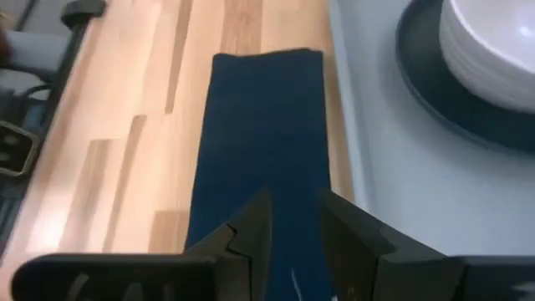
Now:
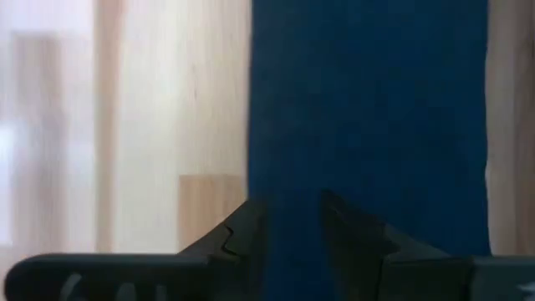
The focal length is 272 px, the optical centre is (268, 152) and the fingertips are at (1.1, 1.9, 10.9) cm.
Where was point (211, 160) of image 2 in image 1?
[173, 202]
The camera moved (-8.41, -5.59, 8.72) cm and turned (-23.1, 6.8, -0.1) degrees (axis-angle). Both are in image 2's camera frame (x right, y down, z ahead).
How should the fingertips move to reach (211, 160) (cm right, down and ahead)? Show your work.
Same point in image 1: (173, 202)
Lens distortion: small
Without the rotation = (173, 202) rotated by (23.1, -6.8, 0.1) degrees = (134, 90)
Shift in x = 134 - 211 = -77 px
Pixels from centre = 134 - 268 = -134 px
Depth = (focal length * move right - pixels from centre * move ahead) / shift = (272 * (-8.41) - (-134) * 8.72) / (-77) = (-2287.52 - (-1168.48)) / (-77) = -1119.04 / (-77) = 14.5 cm
Right of the camera = (x - centre x) * depth / focal length = (211 - 268) * 14.5 / 272 = -3.0 cm
Down from the camera = (y - centre y) * depth / focal length = (160 - 152) * 14.5 / 272 = 0.4 cm
From the fingertips = (right, down, depth) - fingertips = (-3.0, 0.4, 14.5) - (1.1, 1.9, 10.9) = (-4.1, -1.5, 3.6) cm
Would closing now pinch that exact spot? no
